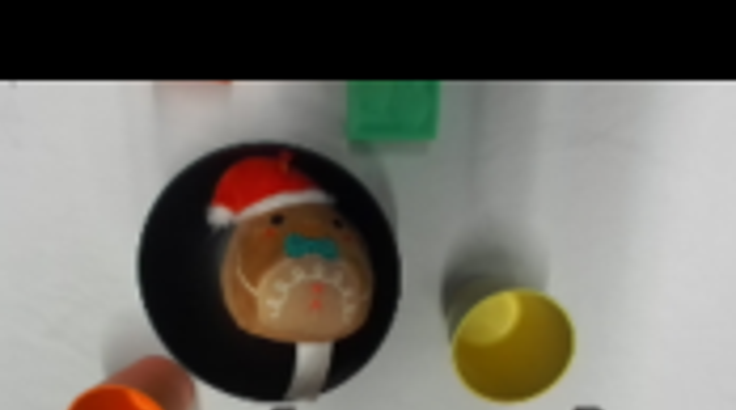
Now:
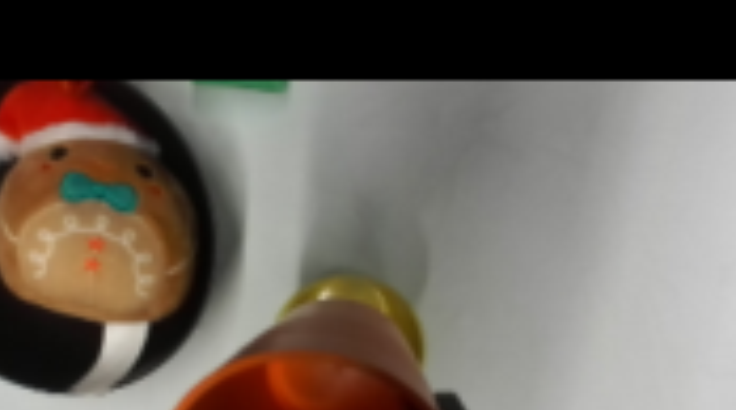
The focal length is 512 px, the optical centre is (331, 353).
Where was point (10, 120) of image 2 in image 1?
[229, 196]
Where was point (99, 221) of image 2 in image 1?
[317, 269]
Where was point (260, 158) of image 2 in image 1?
[407, 194]
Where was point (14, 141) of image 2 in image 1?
[234, 212]
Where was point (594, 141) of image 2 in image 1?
[690, 147]
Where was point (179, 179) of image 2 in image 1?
[355, 223]
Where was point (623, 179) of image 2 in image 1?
[716, 175]
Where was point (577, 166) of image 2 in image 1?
[676, 170]
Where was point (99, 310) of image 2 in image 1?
[314, 336]
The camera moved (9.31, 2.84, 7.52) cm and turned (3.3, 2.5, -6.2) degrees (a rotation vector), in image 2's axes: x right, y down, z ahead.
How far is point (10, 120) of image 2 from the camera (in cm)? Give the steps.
Match in image 1: (229, 196)
Lens distortion: small
Without the rotation = (229, 196) rotated by (-3.3, -2.5, 6.2) degrees = (223, 215)
Disparity in x = 223 - 10 = 213 px
Pixels from centre = 223 - 331 = -108 px
Depth = (focal length · move right - pixels from centre · move ahead) / disparity = (512 · 9.31 - (-108) · 7.52) / 213 = (4766.72 - (-812.16)) / 213 = 5578.88 / 213 = 26.2 cm
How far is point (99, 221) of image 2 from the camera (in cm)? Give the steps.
Match in image 1: (317, 269)
Lens distortion: small
Without the rotation = (317, 269) rotated by (-3.3, -2.5, 6.2) degrees = (302, 297)
Disparity in x = 302 - 99 = 203 px
Pixels from centre = 302 - 331 = -29 px
Depth = (focal length · move right - pixels from centre · move ahead) / disparity = (512 · 9.31 - (-29) · 7.52) / 203 = (4766.72 - (-218.08)) / 203 = 4984.8 / 203 = 24.6 cm
